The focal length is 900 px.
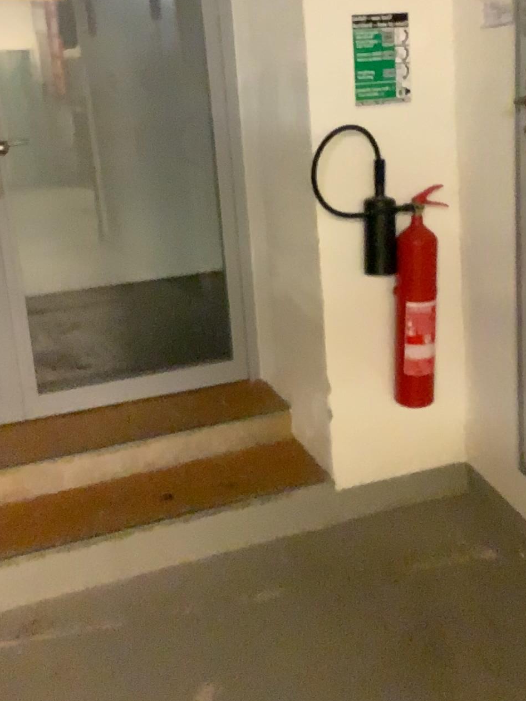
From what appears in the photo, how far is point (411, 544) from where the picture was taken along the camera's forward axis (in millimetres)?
2980

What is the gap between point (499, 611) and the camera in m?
2.60

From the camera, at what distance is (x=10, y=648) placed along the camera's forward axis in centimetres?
265

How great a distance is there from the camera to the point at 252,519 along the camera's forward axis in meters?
3.05

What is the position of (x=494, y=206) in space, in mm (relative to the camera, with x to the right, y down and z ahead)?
(722, -447, 2739)

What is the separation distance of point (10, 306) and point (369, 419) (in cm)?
141

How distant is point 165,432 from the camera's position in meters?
3.42

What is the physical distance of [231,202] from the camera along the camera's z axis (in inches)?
138

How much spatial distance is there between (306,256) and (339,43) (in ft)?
2.40

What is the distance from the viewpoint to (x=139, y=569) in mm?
2919

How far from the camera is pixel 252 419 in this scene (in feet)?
11.5

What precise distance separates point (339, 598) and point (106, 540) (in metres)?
0.77

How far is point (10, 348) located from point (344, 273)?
1348 mm

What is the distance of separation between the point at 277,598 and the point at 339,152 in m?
1.38

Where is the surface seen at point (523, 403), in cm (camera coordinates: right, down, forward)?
(79, 16, 271)

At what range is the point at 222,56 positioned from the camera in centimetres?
332

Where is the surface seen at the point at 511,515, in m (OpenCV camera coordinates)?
(0.81, 0.54, 2.95)
